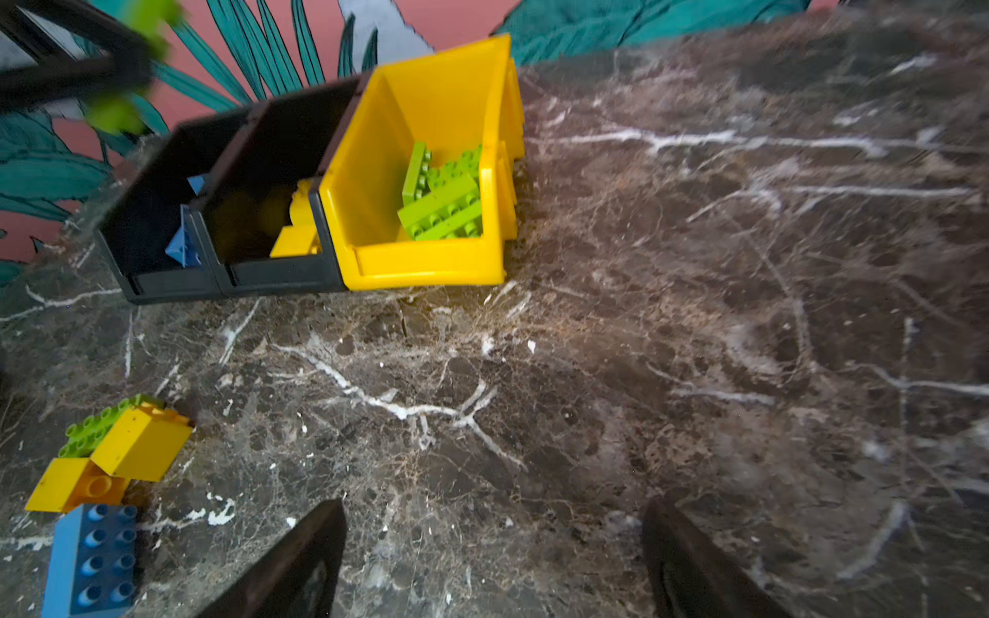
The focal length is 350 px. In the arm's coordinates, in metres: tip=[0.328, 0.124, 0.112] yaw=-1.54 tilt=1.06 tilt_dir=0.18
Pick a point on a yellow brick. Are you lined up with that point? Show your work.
Yellow brick: at (139, 449)
Spot straight below the gripper: (540, 536)
Offset right in the image ≈ -0.273 m
Offset up in the image ≈ 0.054 m
Image right, in the arm's axes = (cos(yaw), sin(yaw)) = (cos(-1.54), sin(-1.54)) = (0.031, -1.000)
Image up, in the arm's axes = (-sin(yaw), cos(yaw)) = (1.000, 0.031)
Move = offset right × image right + offset up × image up = -0.273 × (0.031, -1.000) + 0.054 × (1.000, 0.031) = (0.046, 0.275) m
Target = tip + move = (0.328, 0.124) + (0.046, 0.275) = (0.374, 0.399) m
Distance to move = √(0.046² + 0.275²) = 0.279 m
Lined up (within 0.02 m)? 0.279 ≥ 0.02, so no
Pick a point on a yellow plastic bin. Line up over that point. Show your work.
Yellow plastic bin: at (444, 99)
Spot straight below the gripper: (540, 536)
Offset right in the image ≈ -0.048 m
Offset up in the image ≈ 0.307 m
Image right, in the arm's axes = (cos(yaw), sin(yaw)) = (cos(-1.54), sin(-1.54)) = (0.031, -1.000)
Image up, in the arm's axes = (-sin(yaw), cos(yaw)) = (1.000, 0.031)
Move = offset right × image right + offset up × image up = -0.048 × (0.031, -1.000) + 0.307 × (1.000, 0.031) = (0.306, 0.058) m
Target = tip + move = (0.328, 0.124) + (0.306, 0.058) = (0.634, 0.182) m
Distance to move = √(0.306² + 0.058²) = 0.311 m
Lined up already (within 0.02 m)? 0.311 ≥ 0.02, so no
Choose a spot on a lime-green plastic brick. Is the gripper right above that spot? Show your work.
Lime-green plastic brick: at (413, 189)
Spot straight below the gripper: (540, 536)
Offset right in the image ≈ -0.077 m
Offset up in the image ≈ 0.227 m
Image right, in the arm's axes = (cos(yaw), sin(yaw)) = (cos(-1.54), sin(-1.54)) = (0.031, -1.000)
Image up, in the arm's axes = (-sin(yaw), cos(yaw)) = (1.000, 0.031)
Move = offset right × image right + offset up × image up = -0.077 × (0.031, -1.000) + 0.227 × (1.000, 0.031) = (0.225, 0.084) m
Target = tip + move = (0.328, 0.124) + (0.225, 0.084) = (0.553, 0.208) m
Distance to move = √(0.225² + 0.084²) = 0.240 m
Lined up (within 0.02 m)? 0.240 ≥ 0.02, so no
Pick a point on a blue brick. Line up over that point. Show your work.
Blue brick: at (90, 567)
Spot straight below the gripper: (540, 536)
Offset right in the image ≈ -0.268 m
Offset up in the image ≈ -0.011 m
Image right, in the arm's axes = (cos(yaw), sin(yaw)) = (cos(-1.54), sin(-1.54)) = (0.031, -1.000)
Image up, in the arm's axes = (-sin(yaw), cos(yaw)) = (1.000, 0.031)
Move = offset right × image right + offset up × image up = -0.268 × (0.031, -1.000) + (-0.011) × (1.000, 0.031) = (-0.019, 0.268) m
Target = tip + move = (0.328, 0.124) + (-0.019, 0.268) = (0.309, 0.392) m
Distance to move = √((-0.019)² + 0.268²) = 0.269 m
Lined up already (within 0.02 m)? 0.269 ≥ 0.02, so no
